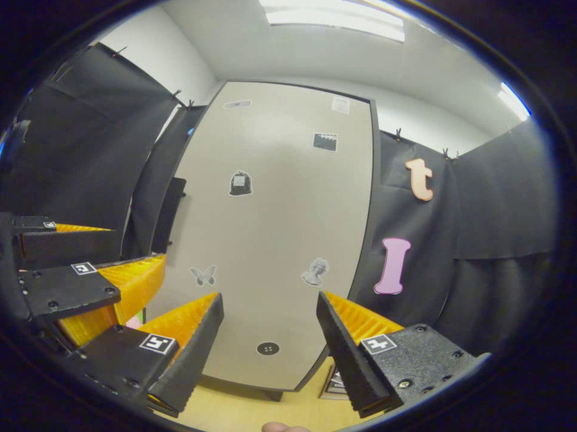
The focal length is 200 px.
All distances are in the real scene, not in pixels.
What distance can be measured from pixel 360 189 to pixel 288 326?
261 mm

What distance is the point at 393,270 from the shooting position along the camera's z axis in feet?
2.35

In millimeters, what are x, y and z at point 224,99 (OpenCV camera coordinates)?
(-140, -311, 359)

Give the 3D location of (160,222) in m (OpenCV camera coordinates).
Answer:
(-0.203, 0.011, 0.261)

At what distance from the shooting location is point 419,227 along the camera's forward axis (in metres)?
0.74

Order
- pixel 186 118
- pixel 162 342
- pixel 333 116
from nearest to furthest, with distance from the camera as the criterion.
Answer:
pixel 162 342 → pixel 333 116 → pixel 186 118

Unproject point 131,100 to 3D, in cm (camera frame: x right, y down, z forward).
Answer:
(-77.2, -69.3, 56.0)

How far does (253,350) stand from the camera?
9.14 inches

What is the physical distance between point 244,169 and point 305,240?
162mm

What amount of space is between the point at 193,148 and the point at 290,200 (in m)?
0.22

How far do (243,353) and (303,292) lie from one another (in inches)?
6.14

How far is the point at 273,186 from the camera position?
11.67 inches

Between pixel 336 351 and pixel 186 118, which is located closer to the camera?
pixel 336 351

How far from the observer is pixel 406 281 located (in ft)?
2.30

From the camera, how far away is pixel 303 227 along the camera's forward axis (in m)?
0.28

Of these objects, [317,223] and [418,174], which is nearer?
[317,223]

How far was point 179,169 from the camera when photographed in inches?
12.23

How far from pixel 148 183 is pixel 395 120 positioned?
54.03 inches

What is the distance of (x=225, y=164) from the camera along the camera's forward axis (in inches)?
12.16

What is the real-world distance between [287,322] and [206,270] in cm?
15.1

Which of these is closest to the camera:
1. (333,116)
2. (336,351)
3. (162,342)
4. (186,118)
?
(162,342)

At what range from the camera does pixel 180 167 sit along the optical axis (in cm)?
31.2

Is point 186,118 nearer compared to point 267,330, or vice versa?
point 267,330
